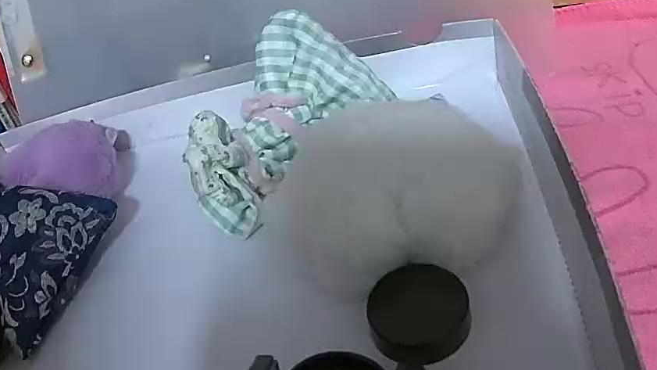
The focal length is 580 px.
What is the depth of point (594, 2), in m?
0.308
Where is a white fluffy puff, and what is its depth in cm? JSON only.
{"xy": [388, 184], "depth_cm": 19.2}
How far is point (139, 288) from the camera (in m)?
0.234
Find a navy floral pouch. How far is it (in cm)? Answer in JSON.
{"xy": [15, 244], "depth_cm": 22.8}
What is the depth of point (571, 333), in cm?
17.4
